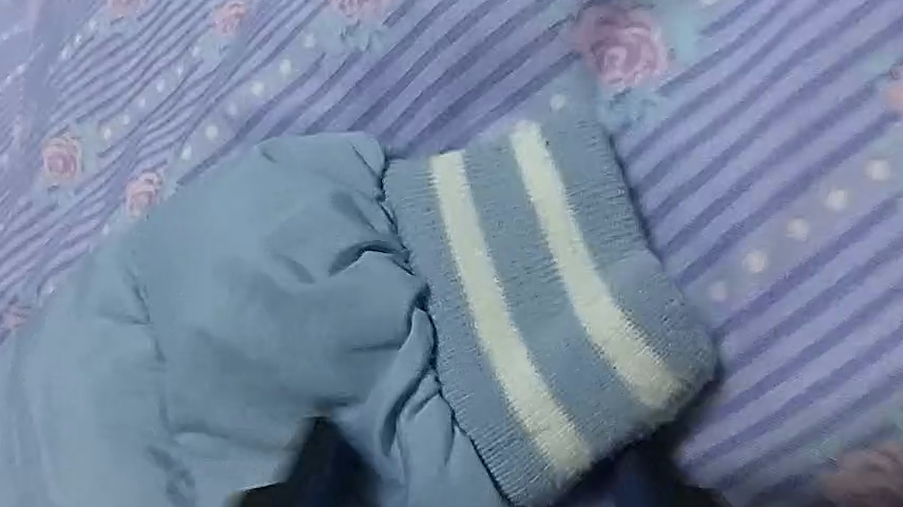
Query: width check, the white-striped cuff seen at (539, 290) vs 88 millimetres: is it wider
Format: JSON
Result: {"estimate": false}
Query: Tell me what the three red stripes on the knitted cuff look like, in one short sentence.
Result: The knitted cuff has two whitish stripes, not three red ones.
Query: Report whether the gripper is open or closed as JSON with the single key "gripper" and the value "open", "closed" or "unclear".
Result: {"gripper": "open"}
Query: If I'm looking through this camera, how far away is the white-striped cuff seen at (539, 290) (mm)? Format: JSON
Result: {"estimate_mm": 102}
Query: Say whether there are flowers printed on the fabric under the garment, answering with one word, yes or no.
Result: Yes
